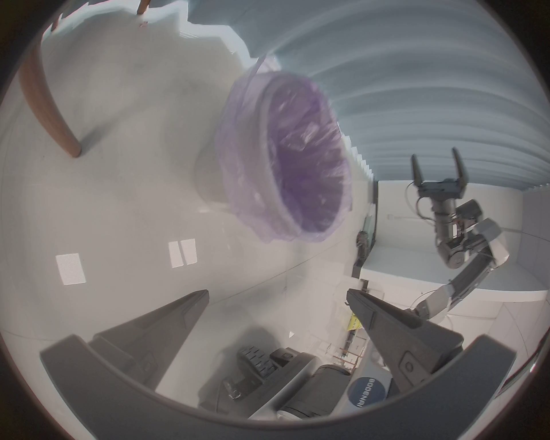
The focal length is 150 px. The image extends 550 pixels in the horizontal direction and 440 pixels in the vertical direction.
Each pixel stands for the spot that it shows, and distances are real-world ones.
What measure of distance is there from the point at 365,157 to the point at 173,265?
62.59 inches

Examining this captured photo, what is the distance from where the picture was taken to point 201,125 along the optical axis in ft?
0.93

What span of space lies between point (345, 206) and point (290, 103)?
0.620 ft

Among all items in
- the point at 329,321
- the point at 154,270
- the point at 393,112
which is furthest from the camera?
the point at 329,321

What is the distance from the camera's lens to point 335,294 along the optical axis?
3.430ft

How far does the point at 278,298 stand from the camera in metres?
0.53

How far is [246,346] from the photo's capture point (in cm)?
41.6

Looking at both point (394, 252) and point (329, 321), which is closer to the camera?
point (329, 321)

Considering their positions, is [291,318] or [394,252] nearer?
[291,318]

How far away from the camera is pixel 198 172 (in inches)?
11.69

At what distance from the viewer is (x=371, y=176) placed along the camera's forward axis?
1.81 m

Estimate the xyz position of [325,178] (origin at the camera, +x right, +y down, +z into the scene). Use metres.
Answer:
(0.097, -0.079, 0.272)

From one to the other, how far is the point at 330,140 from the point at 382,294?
7.904 feet

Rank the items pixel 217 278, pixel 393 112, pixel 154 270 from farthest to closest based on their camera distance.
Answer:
pixel 393 112, pixel 217 278, pixel 154 270

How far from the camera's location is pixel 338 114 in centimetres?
64.2

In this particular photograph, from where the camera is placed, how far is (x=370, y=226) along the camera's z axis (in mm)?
1675

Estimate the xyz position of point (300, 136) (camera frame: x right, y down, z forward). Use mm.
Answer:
(46, -149, 244)

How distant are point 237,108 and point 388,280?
1.79 meters

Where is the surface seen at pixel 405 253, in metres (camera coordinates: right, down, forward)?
(1.875, 0.490, 1.689)

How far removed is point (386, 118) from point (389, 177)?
153.5cm

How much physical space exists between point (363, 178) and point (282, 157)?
150.4 centimetres

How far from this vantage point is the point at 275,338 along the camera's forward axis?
534mm

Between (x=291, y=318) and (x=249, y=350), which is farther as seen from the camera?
(x=291, y=318)
